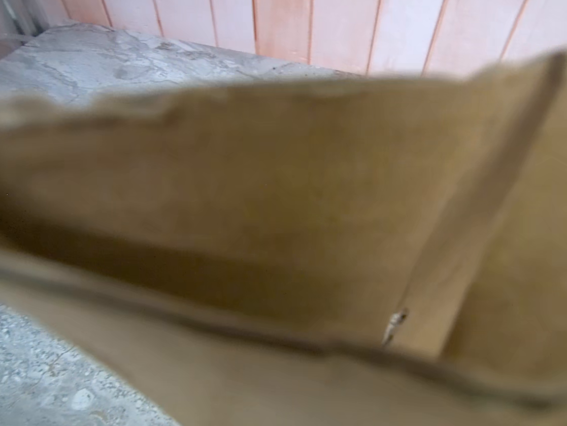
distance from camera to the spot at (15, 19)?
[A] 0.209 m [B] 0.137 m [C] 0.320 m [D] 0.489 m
D
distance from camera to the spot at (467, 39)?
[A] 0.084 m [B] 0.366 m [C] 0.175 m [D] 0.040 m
B
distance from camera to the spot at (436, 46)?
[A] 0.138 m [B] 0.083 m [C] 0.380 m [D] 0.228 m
C
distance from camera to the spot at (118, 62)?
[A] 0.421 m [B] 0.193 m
A
